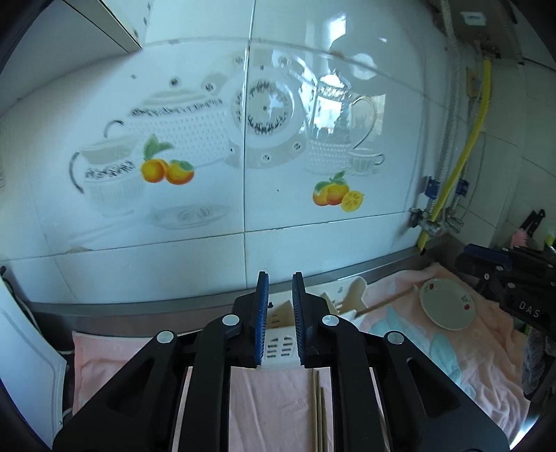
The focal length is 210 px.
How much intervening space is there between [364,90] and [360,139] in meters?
0.077

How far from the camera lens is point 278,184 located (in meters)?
0.277

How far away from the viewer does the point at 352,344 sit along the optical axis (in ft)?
0.204

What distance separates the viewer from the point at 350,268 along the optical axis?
0.408m

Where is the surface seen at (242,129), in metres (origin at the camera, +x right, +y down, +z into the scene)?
(-0.044, -0.110, 0.227)

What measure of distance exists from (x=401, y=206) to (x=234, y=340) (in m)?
0.424

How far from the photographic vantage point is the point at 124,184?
20.2 cm

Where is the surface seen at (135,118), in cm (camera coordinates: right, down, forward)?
(-15.8, -11.6, 17.4)

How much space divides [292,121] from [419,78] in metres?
0.281

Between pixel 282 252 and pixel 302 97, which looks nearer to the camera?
pixel 302 97

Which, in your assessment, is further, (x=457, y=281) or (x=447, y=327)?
(x=457, y=281)

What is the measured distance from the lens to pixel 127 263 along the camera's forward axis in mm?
248

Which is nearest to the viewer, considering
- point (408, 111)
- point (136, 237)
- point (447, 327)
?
point (136, 237)

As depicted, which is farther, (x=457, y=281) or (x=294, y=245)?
(x=457, y=281)

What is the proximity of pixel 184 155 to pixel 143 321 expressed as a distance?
27.1 cm

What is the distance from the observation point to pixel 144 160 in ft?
0.657

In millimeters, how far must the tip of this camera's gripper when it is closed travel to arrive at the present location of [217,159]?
168

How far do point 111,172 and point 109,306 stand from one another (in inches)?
9.01

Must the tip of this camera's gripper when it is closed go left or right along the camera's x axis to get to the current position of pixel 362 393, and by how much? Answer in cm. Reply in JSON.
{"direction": "right", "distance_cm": 2.3}

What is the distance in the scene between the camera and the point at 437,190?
356 mm

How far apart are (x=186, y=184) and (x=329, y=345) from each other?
0.229 metres

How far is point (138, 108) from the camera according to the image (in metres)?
0.169

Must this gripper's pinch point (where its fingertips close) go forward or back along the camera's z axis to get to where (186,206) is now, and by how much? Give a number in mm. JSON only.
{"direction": "forward", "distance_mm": 116}

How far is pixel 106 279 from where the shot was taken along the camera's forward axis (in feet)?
0.798

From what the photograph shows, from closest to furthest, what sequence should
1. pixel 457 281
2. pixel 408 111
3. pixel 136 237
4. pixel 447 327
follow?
pixel 136 237
pixel 408 111
pixel 447 327
pixel 457 281

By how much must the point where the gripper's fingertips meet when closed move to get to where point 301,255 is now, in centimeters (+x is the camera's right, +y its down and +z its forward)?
(3.5, 1.6, 22.1)

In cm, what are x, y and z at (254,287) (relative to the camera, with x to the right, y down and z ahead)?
(-4.3, 10.4, 35.0)
